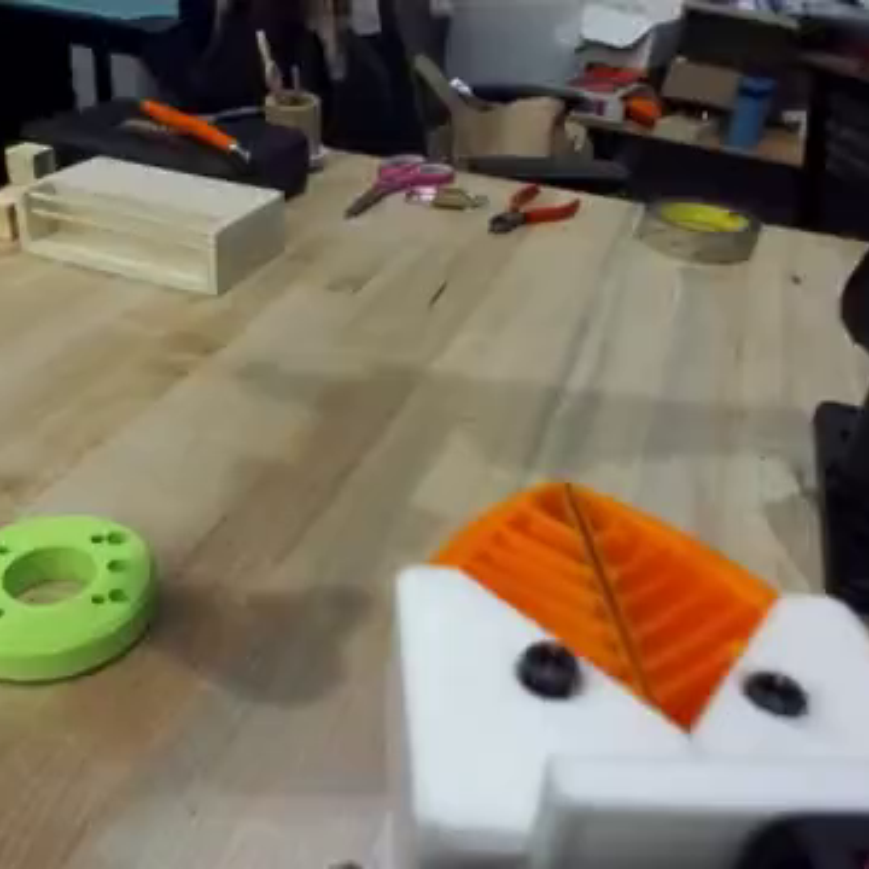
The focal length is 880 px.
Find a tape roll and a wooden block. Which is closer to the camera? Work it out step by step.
Tape roll: pixel (696, 230), depth ≈ 78.7 cm
Wooden block: pixel (182, 230), depth ≈ 66.5 cm
Compare the depths: 66.5 < 78.7
Closer: wooden block
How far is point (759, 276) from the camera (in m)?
0.771
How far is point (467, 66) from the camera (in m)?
2.517
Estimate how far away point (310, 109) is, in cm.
93.6
